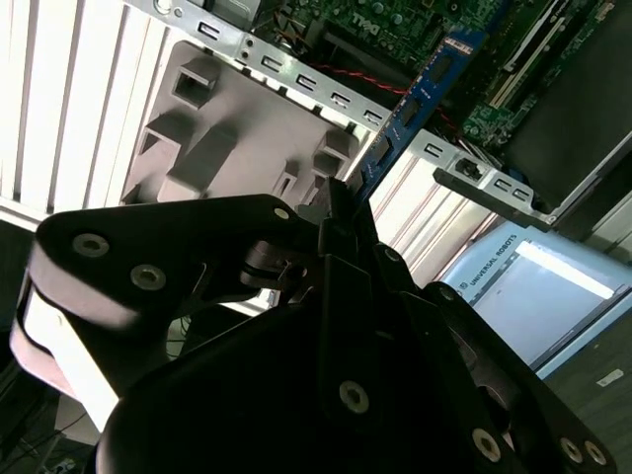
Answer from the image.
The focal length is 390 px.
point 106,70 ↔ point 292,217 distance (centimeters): 37.3
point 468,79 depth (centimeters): 33.3
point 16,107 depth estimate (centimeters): 41.2
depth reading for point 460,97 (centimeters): 33.5
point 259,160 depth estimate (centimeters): 42.7
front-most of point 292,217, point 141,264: point 141,264
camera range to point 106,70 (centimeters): 38.8
